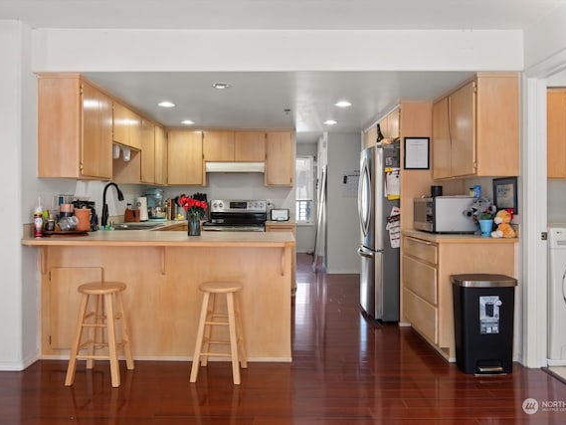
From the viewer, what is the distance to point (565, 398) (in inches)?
104

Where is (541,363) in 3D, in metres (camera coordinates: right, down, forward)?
(1.82, 1.07, 3.15)

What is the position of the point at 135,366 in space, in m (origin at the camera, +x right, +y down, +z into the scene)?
(-1.04, 1.09, 3.16)

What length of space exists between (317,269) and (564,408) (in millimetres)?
5187

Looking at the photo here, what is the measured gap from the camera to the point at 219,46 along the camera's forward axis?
3.22 m

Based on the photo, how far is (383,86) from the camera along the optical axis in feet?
12.1

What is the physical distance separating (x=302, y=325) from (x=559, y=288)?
2.13 metres

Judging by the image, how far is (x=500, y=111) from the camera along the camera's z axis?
129 inches

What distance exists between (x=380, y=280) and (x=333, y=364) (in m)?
1.34

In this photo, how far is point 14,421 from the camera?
2.36 meters

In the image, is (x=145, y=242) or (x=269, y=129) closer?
(x=145, y=242)

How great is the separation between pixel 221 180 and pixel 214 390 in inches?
157

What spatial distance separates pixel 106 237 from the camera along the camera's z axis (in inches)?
126

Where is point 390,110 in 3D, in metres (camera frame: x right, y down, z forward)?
(1.10, -1.04, 4.59)

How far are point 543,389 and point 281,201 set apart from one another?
4.17m

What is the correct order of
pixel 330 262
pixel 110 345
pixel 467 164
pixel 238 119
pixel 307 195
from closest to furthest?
pixel 110 345
pixel 467 164
pixel 238 119
pixel 330 262
pixel 307 195

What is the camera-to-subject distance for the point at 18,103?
3.08 metres

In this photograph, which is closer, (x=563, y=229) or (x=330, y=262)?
(x=563, y=229)

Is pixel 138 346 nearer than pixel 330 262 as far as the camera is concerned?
Yes

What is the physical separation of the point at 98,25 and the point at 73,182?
4.57 ft

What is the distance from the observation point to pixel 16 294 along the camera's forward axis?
307cm

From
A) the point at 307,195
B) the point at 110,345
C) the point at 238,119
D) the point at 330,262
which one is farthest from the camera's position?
the point at 307,195

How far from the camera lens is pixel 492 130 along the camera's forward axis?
3.28 metres
